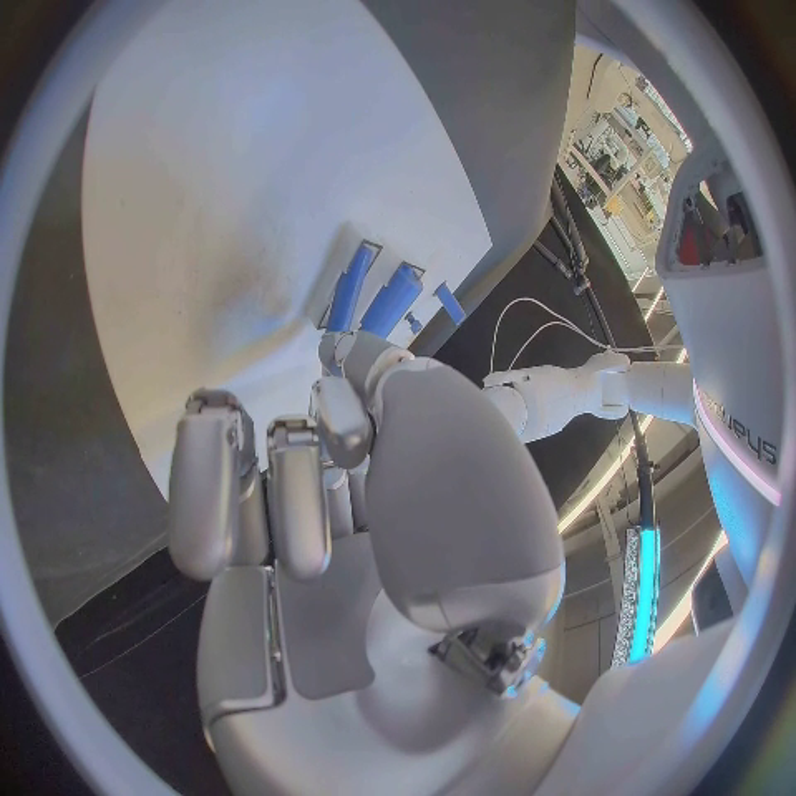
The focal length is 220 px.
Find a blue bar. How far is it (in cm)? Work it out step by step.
Pixel: (405, 286)
Edges: (379, 291), (405, 311)
Span in the image = sqrt((405 - 379)**2 + (311 - 291)**2) = 33 px
True span ~ 2.2 cm
Depth = focal length * true span / span in the image = 220 * 2.2 / 33 = 14.7 cm
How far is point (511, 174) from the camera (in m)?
0.17
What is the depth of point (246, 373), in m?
0.13
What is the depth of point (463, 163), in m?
0.12
